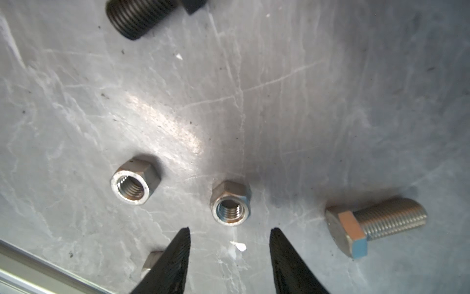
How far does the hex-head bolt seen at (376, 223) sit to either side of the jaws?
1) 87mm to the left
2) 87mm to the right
2
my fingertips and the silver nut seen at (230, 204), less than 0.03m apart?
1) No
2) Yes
2
